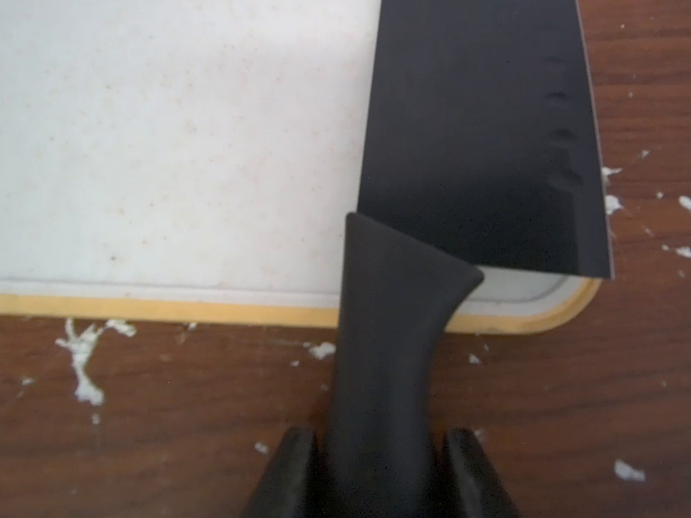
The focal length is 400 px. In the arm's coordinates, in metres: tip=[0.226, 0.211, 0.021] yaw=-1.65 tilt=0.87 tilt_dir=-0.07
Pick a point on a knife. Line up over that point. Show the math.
Knife: pixel (477, 66)
Going straight down, the gripper lands at: (363, 437)
Offset right in the image ≈ 0.035 m
Offset up in the image ≈ 0.097 m
Image right, in the arm's axes = (cos(yaw), sin(yaw)) = (cos(-1.65), sin(-1.65)) = (-0.079, -0.997)
Image up, in the arm's axes = (-sin(yaw), cos(yaw)) = (0.997, -0.079)
Move = offset right × image right + offset up × image up = 0.035 × (-0.079, -0.997) + 0.097 × (0.997, -0.079) = (0.094, -0.043) m
New position = tip + move = (0.226, 0.211) + (0.094, -0.043) = (0.320, 0.168) m
Distance to move = √(0.094² + (-0.043)²) = 0.103 m
Lined up before moving (within 0.02 m)? 0.103 ≥ 0.02, so no
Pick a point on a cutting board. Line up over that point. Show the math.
Cutting board: pixel (53, 66)
Going straight down, the gripper lands at: (363, 437)
Offset right in the image ≈ -0.102 m
Offset up in the image ≈ 0.099 m
Image right, in the arm's axes = (cos(yaw), sin(yaw)) = (cos(-1.65), sin(-1.65)) = (-0.079, -0.997)
Image up, in the arm's axes = (-sin(yaw), cos(yaw)) = (0.997, -0.079)
Move = offset right × image right + offset up × image up = -0.102 × (-0.079, -0.997) + 0.099 × (0.997, -0.079) = (0.107, 0.094) m
New position = tip + move = (0.226, 0.211) + (0.107, 0.094) = (0.333, 0.305) m
Distance to move = √(0.107² + 0.094²) = 0.142 m
Lined up before moving (within 0.02 m)? 0.142 ≥ 0.02, so no
